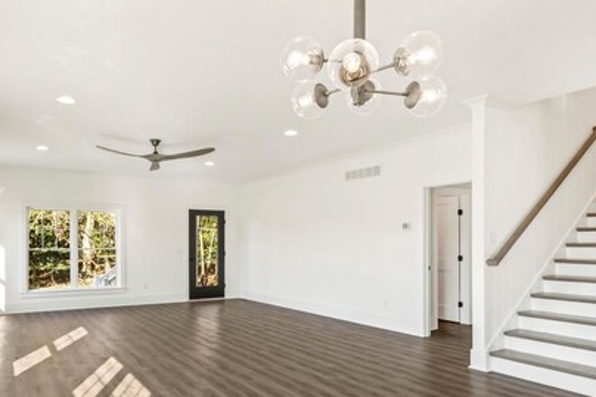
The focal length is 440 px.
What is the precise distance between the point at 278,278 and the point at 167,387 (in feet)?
18.6

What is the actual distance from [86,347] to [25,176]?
4413 millimetres

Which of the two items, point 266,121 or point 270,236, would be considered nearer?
point 266,121

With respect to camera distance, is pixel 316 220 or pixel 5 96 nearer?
pixel 5 96

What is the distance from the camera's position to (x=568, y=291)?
5.42m

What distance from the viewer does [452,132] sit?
639 centimetres

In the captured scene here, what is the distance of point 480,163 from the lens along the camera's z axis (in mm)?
5140

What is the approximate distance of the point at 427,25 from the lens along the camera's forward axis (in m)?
3.35

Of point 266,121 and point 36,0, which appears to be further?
point 266,121

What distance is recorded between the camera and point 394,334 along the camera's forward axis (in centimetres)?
664

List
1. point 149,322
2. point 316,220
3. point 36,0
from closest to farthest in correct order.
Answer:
point 36,0, point 149,322, point 316,220

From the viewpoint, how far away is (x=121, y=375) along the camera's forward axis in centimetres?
413

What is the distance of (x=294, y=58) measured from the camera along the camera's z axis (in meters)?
2.42

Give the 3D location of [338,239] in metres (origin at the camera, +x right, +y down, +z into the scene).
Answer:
(0.68, 0.76, 8.03)

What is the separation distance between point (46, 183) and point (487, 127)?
7.58m

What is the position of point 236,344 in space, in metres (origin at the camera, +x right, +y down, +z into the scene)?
(-0.82, 1.94, 5.66)

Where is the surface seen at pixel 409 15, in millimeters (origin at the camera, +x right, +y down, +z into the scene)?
(701, -1186, 3179)

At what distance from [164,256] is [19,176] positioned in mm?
3369

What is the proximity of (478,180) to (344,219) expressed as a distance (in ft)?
10.0

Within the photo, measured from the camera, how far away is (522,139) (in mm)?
5602

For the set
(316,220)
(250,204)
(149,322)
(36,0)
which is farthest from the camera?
(250,204)

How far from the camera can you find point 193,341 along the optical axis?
5741 mm

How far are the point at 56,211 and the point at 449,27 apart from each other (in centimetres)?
778
